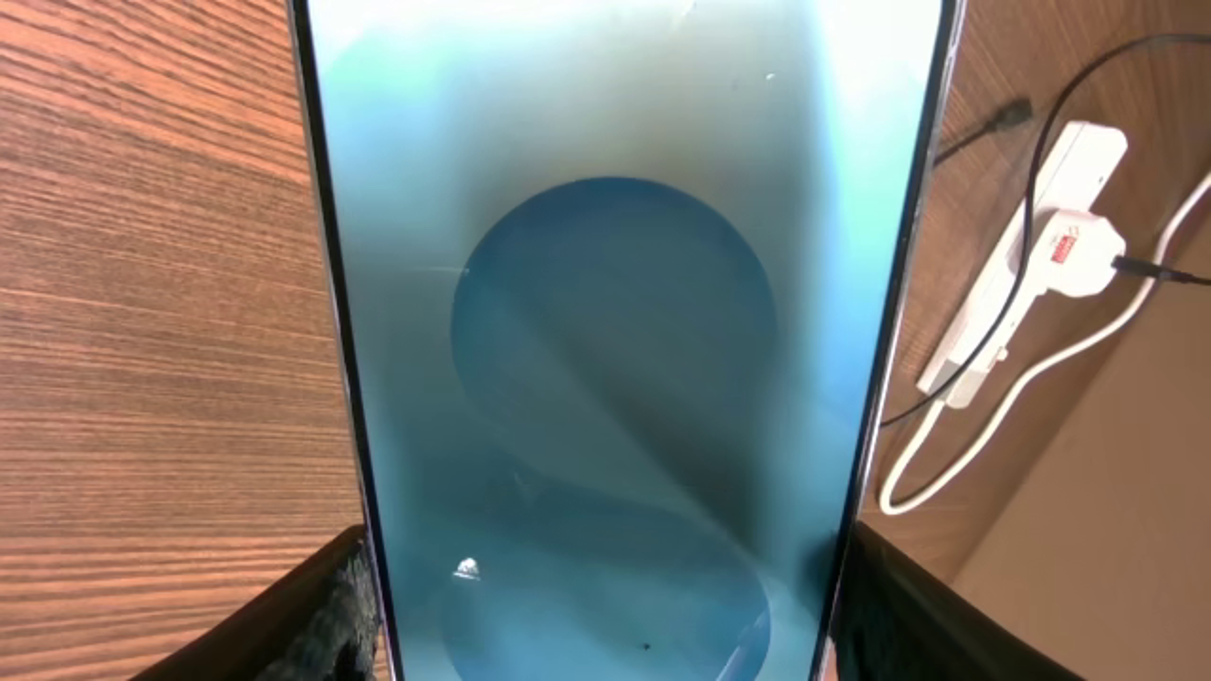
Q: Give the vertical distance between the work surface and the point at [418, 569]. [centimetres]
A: Approximately 12.7 cm
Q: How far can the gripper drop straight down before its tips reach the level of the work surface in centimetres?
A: Approximately 13.4 cm
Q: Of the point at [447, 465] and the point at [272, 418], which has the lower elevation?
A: The point at [272, 418]
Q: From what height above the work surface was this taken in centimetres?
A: Approximately 18.9 cm
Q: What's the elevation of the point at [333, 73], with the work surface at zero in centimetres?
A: Approximately 11.2 cm
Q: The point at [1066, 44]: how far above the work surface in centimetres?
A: Approximately 0.0 cm
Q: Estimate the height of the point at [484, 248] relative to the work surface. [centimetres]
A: Approximately 12.3 cm
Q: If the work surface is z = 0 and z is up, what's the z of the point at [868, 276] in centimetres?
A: Approximately 14.8 cm
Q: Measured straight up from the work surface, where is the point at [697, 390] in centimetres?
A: Approximately 14.0 cm
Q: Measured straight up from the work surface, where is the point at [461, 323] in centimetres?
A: Approximately 12.3 cm
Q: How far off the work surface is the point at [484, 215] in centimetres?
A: Approximately 12.3 cm
